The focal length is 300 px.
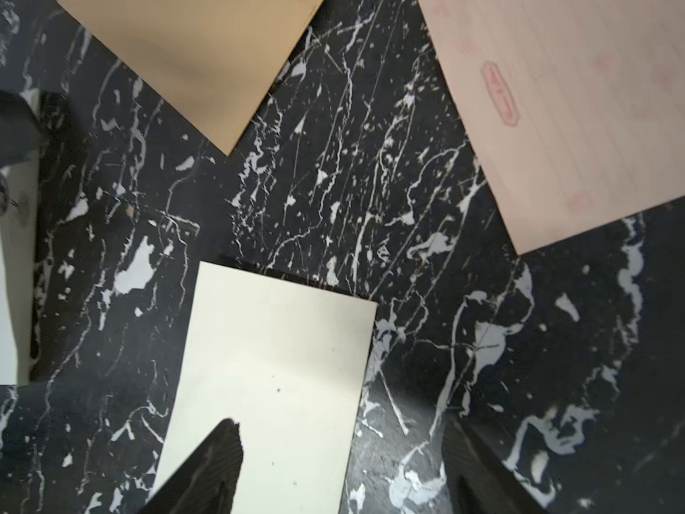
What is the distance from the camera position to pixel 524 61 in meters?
0.144

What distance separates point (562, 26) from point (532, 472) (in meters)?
0.187

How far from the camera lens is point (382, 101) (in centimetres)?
16.3

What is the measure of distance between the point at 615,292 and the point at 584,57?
0.099 meters

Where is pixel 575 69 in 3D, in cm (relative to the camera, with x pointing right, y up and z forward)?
(10.6, 7.9, 13.7)

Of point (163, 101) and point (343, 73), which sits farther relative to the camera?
point (163, 101)

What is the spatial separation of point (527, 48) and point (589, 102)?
38 mm

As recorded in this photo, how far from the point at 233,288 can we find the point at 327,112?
109 mm

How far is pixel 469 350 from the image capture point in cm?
13.8

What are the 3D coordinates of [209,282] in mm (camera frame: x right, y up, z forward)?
(-81, -15, 182)

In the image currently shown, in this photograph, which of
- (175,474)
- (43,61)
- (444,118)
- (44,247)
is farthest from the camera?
(43,61)

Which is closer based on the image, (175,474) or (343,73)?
(175,474)

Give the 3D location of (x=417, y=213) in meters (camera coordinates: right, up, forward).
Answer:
(0.038, 0.020, 0.152)

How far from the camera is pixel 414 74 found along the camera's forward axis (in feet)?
0.524

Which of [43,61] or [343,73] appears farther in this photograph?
[43,61]

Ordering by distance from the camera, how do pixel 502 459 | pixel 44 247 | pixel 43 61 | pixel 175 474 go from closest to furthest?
pixel 175 474 < pixel 502 459 < pixel 44 247 < pixel 43 61

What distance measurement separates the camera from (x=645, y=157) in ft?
0.414

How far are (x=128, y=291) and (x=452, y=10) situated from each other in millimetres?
248

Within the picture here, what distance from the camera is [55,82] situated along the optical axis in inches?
9.64

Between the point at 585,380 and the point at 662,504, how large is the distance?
4.7cm

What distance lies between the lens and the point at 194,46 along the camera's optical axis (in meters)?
0.205

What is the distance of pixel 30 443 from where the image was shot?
0.213m

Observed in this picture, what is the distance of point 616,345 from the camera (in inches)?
4.84
